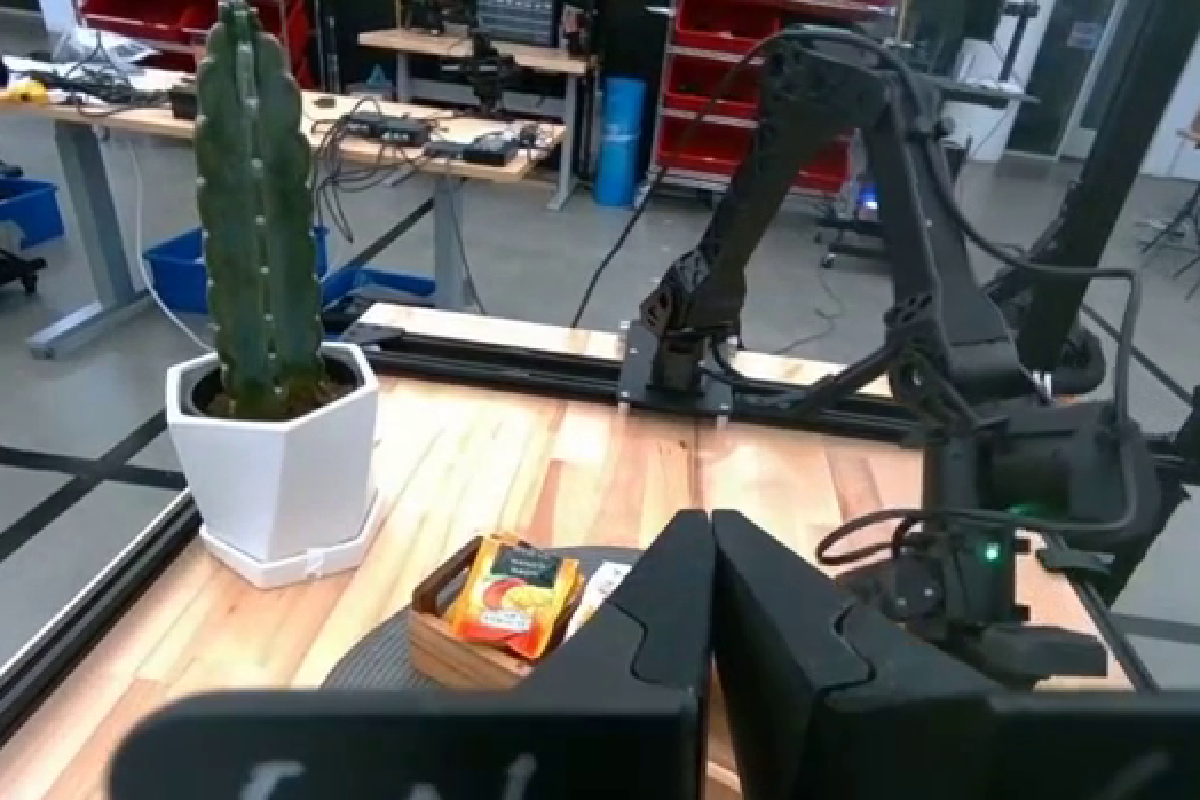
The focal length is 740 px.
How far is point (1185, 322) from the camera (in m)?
3.785
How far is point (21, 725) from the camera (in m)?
0.420
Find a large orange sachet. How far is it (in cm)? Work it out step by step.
Pixel: (525, 581)
Opposite edges: (468, 578), (561, 617)
Apparent size = sqrt((561 - 468)^2 + (617 - 578)^2) = 101 px
Actual size: about 6.6 cm
Distance = focal length * actual size / apparent size = 740 * 6.6 / 101 = 48.4 cm
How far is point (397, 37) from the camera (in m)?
4.104
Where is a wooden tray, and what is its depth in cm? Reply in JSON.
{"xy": [463, 665], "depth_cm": 45.6}
